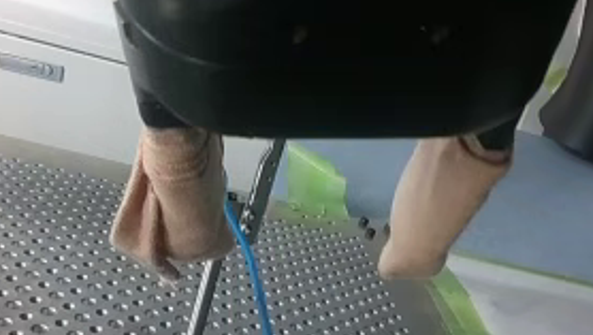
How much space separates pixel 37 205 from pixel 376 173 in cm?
43.1

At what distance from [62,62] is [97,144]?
14.1 cm

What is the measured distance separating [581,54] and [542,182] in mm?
349

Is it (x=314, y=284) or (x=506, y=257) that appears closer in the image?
(x=314, y=284)

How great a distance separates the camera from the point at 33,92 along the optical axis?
1.05m

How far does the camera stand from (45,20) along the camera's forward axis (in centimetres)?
106.3

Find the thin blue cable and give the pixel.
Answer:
(263, 327)

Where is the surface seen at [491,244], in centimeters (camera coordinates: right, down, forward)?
(23.1, 9.1, 77.5)

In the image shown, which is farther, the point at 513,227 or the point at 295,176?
the point at 513,227

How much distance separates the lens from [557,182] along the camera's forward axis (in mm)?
1043

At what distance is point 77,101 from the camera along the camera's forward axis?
1064 mm

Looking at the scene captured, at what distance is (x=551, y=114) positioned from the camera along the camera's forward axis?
1.26m

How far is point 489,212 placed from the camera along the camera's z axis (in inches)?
33.72

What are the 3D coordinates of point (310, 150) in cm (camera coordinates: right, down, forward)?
(1.7, -2.1, 78.8)

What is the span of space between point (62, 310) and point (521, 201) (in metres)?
0.71

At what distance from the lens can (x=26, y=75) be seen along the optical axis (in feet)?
3.42

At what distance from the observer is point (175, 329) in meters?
0.40

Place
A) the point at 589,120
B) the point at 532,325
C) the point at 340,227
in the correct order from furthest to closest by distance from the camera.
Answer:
the point at 589,120
the point at 340,227
the point at 532,325
